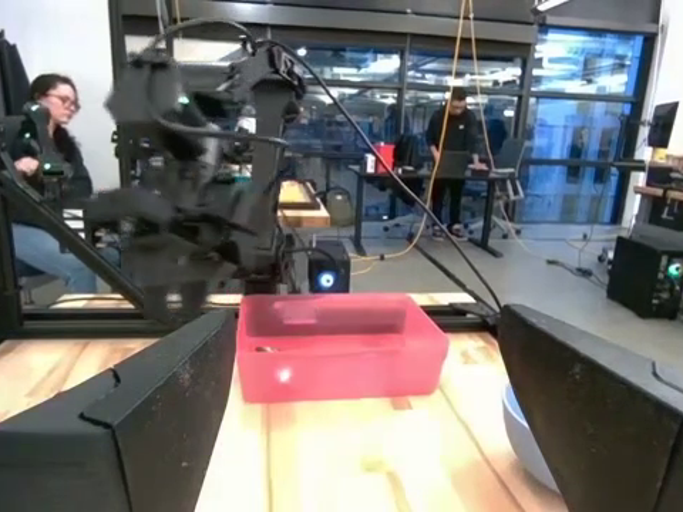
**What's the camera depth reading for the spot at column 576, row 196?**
Approximately 206.7 in.

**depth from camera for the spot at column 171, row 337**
Approximately 3.5 in.

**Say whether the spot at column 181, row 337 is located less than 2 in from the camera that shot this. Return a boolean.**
False

